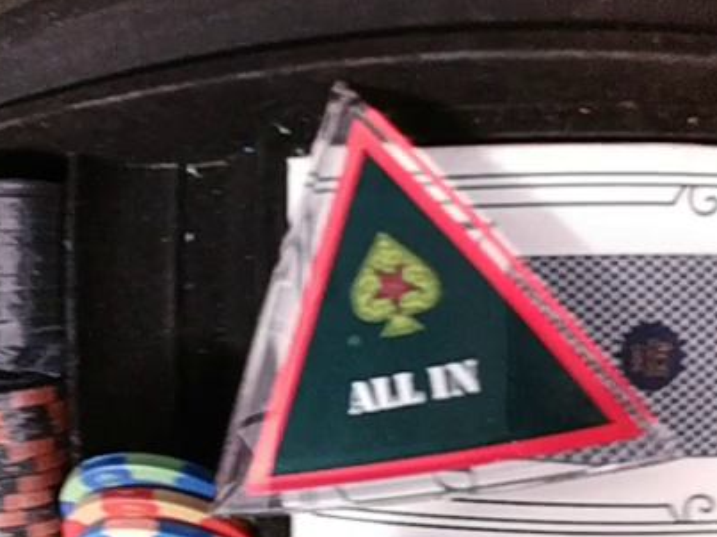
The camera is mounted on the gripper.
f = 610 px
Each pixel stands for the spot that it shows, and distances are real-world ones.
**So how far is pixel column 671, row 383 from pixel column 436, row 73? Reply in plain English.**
Measured point to point, pixel column 671, row 383 and pixel column 436, row 73 are 5.4 cm apart.

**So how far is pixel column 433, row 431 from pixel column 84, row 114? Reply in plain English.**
Measured point to point, pixel column 433, row 431 and pixel column 84, row 114 are 7.9 cm apart.

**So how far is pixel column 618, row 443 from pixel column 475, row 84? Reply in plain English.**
Measured point to point, pixel column 618, row 443 and pixel column 475, row 84 are 5.4 cm apart.

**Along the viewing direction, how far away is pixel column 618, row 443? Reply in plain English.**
Seen from the camera, pixel column 618, row 443 lies at a depth of 7.4 cm.

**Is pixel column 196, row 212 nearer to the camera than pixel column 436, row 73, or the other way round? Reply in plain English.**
Looking at pixel column 436, row 73 and pixel column 196, row 212, what sits nearer the lens is pixel column 436, row 73.

